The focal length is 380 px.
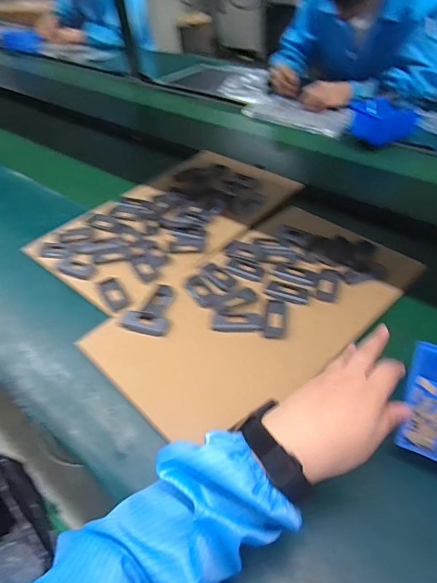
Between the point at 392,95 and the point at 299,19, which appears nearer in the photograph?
the point at 392,95

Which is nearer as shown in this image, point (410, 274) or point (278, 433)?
point (278, 433)

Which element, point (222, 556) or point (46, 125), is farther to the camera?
point (46, 125)

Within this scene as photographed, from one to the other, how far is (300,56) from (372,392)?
1.36m

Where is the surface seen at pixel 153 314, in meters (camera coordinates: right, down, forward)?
(-0.100, 0.039, 0.595)

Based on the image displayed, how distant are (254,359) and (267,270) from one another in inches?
7.32

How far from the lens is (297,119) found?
1.11 metres

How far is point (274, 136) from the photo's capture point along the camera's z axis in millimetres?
1160

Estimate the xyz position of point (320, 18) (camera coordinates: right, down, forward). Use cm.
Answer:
(33.8, -87.6, 129.3)

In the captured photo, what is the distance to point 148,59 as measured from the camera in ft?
6.43

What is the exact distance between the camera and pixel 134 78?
151.7 cm

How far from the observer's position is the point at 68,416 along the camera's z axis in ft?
1.65

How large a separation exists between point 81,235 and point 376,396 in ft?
2.10

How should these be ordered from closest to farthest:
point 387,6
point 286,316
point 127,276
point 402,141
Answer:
point 286,316 < point 127,276 < point 402,141 < point 387,6

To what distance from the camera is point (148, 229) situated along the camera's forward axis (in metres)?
0.77

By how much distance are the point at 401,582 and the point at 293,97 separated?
117.8 centimetres

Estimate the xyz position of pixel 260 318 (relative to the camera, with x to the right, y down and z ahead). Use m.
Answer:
(0.066, 0.044, 0.576)

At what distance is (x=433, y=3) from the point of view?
1058 mm

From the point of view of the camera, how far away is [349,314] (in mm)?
579

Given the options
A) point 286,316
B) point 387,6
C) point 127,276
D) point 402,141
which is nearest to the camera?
point 286,316

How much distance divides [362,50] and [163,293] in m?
1.08

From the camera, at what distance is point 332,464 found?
28.9 cm

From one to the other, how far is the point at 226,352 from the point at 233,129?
0.96 m
